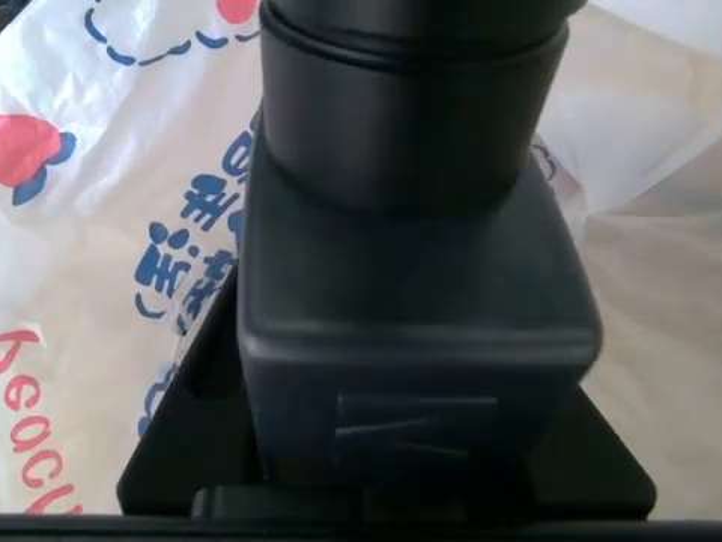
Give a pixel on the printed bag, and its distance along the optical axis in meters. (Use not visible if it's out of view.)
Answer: [21, 271], 0.141 m
